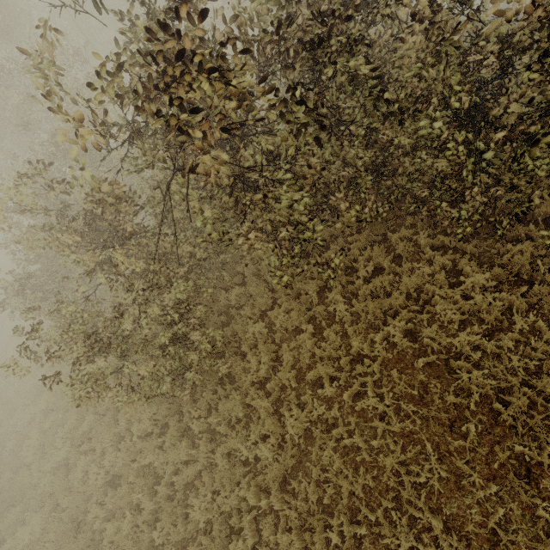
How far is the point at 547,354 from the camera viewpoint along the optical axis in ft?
16.2

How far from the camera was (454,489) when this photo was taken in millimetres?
4684

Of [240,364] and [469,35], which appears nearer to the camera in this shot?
[469,35]

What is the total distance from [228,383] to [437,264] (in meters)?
6.23

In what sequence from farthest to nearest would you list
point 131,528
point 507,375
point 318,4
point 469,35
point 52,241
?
point 131,528 → point 52,241 → point 507,375 → point 318,4 → point 469,35

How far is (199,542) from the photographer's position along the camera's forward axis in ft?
20.2

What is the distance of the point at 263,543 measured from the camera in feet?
17.3

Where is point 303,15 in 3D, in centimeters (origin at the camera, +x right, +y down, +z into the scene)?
(43, -387, 411)

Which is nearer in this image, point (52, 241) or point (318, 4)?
point (318, 4)

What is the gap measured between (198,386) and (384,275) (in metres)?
6.22

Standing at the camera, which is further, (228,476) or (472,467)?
(228,476)

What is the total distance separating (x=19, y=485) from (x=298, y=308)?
11.5 meters

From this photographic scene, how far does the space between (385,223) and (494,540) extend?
644cm

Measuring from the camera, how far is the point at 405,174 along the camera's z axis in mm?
6246

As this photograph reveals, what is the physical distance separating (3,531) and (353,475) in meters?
11.4

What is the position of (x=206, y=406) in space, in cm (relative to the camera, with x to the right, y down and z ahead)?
(-188, 364, 759)

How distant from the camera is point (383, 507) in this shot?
493 cm

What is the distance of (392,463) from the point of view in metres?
5.08

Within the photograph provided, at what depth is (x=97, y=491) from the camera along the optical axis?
318 inches

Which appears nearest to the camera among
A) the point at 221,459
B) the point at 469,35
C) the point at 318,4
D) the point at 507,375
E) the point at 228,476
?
the point at 469,35

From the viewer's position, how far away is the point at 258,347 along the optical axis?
23.9 ft

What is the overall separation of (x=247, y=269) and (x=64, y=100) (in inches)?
478

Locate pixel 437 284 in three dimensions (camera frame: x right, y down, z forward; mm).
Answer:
(3604, 219, 6086)
